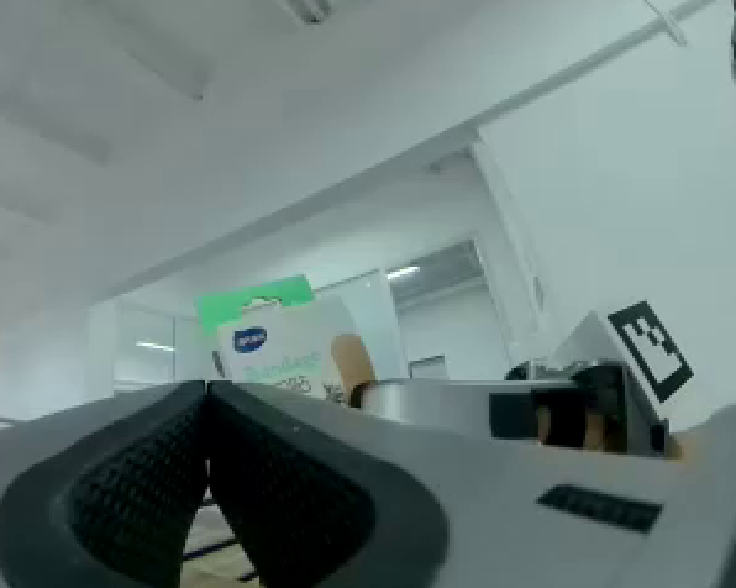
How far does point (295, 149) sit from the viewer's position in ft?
8.461

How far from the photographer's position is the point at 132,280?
124.63 inches

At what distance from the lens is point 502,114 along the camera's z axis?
2.172m

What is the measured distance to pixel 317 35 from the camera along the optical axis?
2655mm

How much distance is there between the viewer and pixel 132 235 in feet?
10.465

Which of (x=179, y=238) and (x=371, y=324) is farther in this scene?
(x=371, y=324)

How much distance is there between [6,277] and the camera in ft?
14.526

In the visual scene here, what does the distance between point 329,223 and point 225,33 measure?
2916 millimetres

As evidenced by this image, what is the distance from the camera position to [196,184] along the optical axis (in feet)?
9.657

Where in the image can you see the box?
(277, 337)

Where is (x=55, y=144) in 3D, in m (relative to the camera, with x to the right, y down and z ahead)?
(-3.633, -1.717, 3.127)

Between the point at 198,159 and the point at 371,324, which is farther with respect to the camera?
the point at 371,324

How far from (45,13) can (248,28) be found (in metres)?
1.927

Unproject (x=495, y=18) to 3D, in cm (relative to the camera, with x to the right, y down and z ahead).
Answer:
(94.2, -162.6, 209.0)

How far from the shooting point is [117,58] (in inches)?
98.88

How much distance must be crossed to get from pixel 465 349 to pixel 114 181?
688.8cm

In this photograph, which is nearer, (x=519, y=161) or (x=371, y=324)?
(x=519, y=161)

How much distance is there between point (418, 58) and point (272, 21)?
1576 millimetres
